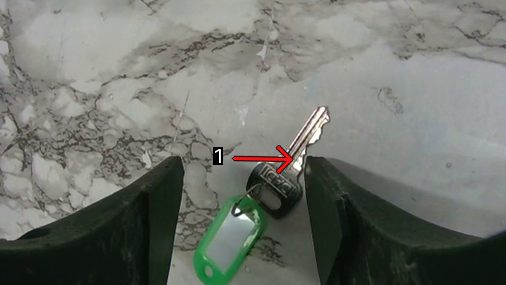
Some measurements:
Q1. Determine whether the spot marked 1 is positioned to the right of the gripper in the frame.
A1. yes

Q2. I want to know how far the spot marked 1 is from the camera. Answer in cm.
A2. 15.9

